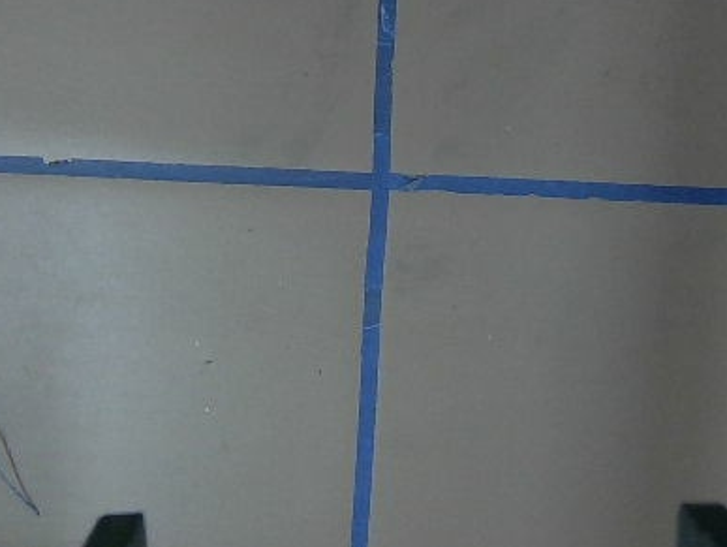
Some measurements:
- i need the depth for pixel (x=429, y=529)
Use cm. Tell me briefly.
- It's 53.4cm away.
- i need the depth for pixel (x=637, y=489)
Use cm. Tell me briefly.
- It's 53.4cm away.
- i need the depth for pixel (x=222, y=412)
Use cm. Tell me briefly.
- It's 51.7cm away.
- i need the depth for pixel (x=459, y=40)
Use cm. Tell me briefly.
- It's 48.2cm away.
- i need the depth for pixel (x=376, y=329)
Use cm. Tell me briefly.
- It's 51.1cm away.
